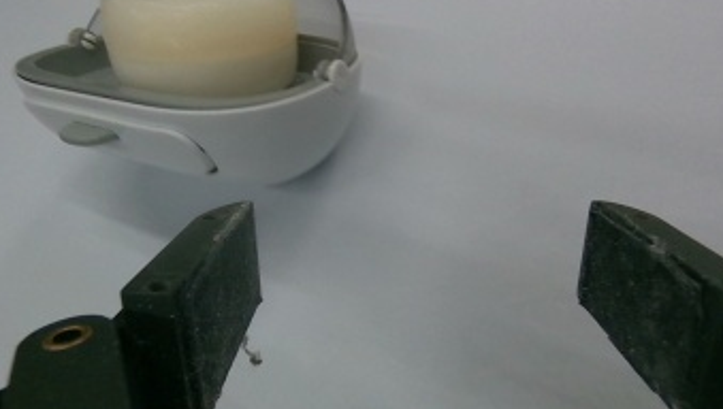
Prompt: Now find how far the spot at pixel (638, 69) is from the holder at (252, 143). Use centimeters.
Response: 15.0 cm

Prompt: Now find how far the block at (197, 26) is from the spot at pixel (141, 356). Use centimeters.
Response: 11.5 cm

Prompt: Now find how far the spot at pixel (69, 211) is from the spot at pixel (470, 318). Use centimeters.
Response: 18.8 cm

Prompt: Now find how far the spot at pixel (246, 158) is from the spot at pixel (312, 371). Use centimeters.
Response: 7.2 cm

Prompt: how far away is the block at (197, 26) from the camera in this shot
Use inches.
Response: 5.9 in

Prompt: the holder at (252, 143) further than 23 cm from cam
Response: No

